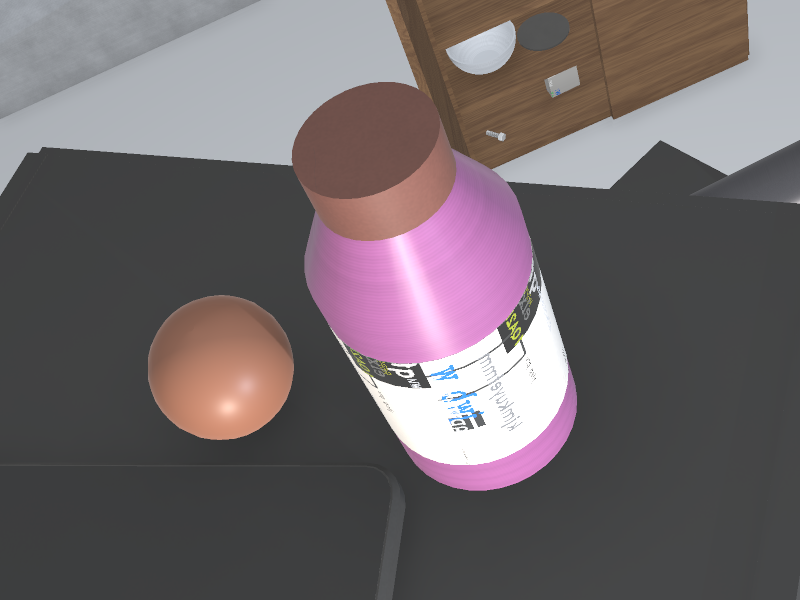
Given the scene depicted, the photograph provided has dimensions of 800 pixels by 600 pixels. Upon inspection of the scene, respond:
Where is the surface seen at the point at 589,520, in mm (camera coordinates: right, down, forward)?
(46, 54, 268)

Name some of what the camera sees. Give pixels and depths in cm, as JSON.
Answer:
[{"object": "bottle", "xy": [433, 289], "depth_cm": 21.8}]

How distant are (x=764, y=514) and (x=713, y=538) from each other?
13mm

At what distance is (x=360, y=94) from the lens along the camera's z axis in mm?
218

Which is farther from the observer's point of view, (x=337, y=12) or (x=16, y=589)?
(x=337, y=12)

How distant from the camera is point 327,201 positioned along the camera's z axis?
206mm

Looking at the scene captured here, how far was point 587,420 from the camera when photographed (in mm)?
284

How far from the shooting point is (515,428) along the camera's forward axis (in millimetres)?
260

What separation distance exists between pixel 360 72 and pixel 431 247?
7.701 feet

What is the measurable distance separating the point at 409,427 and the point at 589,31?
1951mm

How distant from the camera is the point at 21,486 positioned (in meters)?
0.313

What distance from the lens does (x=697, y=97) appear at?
85.66 inches

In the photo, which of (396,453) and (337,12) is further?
(337,12)

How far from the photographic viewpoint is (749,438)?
10.57 inches

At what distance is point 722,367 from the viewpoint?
0.281 m

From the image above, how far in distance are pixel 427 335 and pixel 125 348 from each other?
0.152 m

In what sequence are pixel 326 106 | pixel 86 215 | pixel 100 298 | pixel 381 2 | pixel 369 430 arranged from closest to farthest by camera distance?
pixel 326 106 → pixel 369 430 → pixel 100 298 → pixel 86 215 → pixel 381 2

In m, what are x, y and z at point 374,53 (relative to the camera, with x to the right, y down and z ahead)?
(-0.059, -0.570, 2.527)
